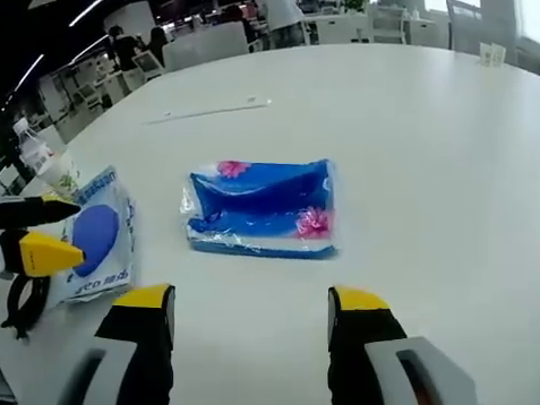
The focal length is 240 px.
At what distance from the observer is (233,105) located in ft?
1.39

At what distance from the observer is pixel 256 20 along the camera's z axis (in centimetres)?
230.5

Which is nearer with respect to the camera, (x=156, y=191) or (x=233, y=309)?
(x=233, y=309)

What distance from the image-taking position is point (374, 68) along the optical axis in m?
0.47

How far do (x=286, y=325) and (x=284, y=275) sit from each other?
3.9 cm

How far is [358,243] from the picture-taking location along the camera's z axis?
17.9 centimetres

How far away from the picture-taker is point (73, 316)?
0.16 meters

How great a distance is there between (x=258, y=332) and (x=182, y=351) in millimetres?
57

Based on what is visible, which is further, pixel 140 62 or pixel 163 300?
pixel 140 62

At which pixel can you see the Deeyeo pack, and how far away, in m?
[99,238], 0.216 m

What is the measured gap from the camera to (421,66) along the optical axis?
0.46m

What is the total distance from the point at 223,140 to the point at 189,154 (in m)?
0.05

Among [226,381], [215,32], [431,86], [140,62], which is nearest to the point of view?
[226,381]

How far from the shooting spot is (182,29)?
2.69 metres

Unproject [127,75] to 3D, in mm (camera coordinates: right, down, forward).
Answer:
(-2077, -1857, 2674)

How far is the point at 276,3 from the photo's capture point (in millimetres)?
1832

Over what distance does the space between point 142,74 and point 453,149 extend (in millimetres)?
3457

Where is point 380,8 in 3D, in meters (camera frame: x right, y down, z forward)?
(1.385, -2.215, 1.871)
